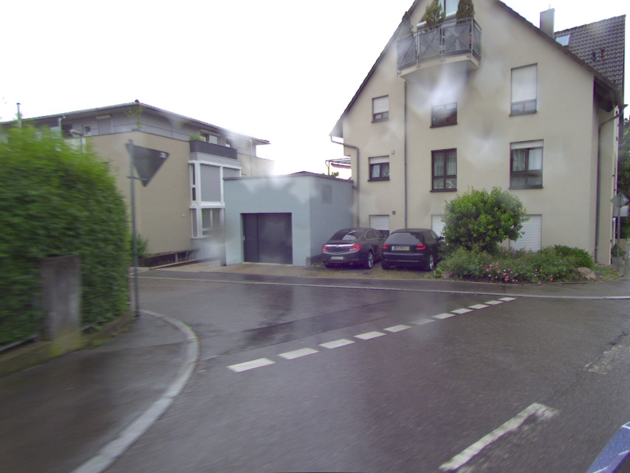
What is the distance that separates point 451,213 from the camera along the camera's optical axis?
1317 cm

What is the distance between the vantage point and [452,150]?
673 inches

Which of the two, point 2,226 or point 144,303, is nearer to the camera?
point 2,226

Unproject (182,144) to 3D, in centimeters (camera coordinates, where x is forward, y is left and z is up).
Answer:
(2398, 807, 541)

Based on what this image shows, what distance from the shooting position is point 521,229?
15.3 m

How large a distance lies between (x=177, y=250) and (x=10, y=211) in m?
19.7

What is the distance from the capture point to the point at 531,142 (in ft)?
48.8

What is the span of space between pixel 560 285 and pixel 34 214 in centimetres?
1159

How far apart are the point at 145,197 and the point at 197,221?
387 centimetres

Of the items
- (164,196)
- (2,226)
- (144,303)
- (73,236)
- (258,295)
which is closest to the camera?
(2,226)

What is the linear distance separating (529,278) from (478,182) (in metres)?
5.91

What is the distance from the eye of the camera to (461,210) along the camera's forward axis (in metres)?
12.9

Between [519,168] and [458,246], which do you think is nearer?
[458,246]

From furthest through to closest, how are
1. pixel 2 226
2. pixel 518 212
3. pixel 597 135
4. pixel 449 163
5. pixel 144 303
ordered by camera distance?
pixel 449 163 > pixel 597 135 > pixel 518 212 > pixel 144 303 > pixel 2 226

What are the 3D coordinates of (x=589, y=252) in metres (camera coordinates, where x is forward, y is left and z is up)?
(12.87, -9.14, -0.50)

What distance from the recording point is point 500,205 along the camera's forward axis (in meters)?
12.8

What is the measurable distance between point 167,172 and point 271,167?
488 inches

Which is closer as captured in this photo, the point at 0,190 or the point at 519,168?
the point at 0,190

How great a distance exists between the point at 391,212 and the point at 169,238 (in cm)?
1303

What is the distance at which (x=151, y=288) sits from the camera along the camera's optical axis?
12.1 meters

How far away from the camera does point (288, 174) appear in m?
15.8

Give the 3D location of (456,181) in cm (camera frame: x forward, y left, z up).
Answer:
(1694, -620, 229)

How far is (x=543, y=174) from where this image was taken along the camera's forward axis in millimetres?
14919
